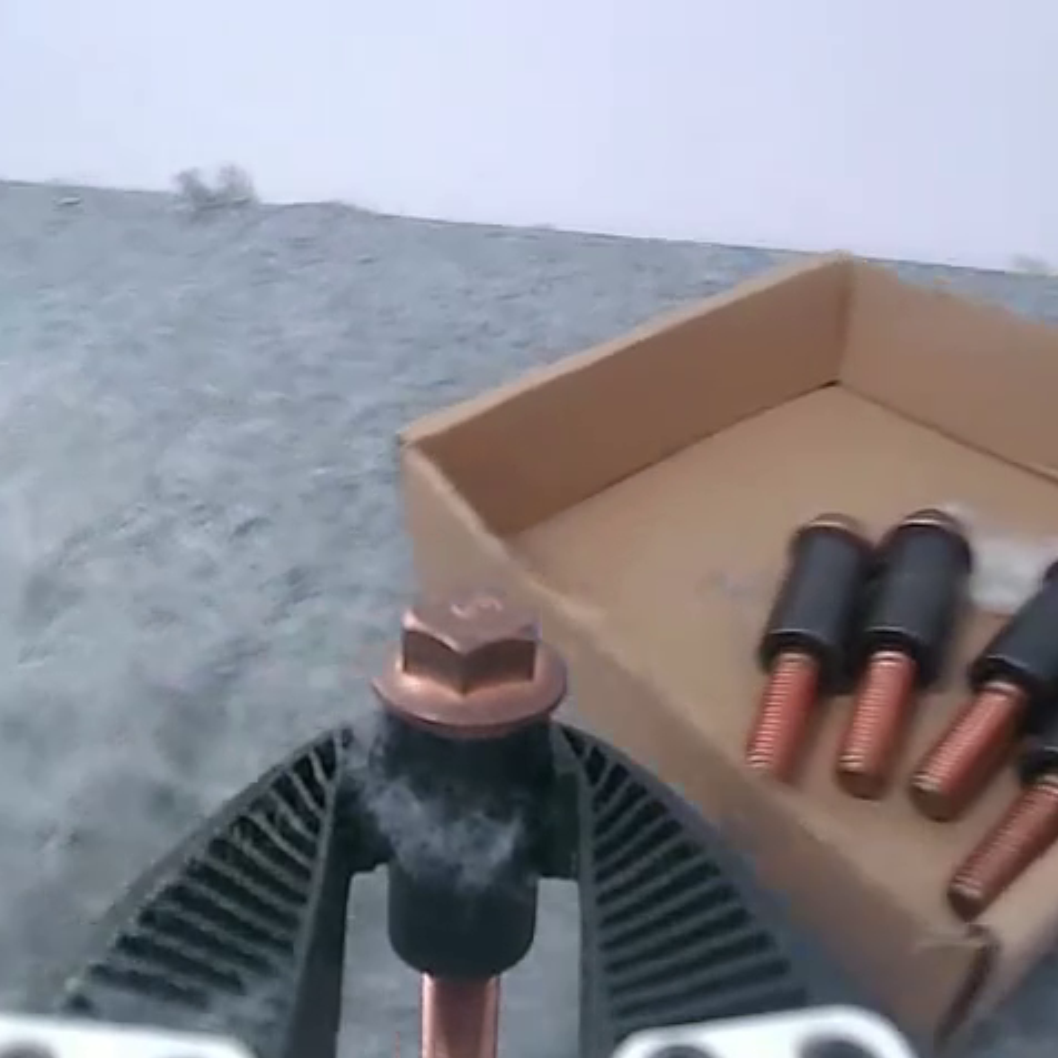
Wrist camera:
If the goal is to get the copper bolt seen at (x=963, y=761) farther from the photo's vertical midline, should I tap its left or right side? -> left
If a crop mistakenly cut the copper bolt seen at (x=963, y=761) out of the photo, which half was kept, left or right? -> left
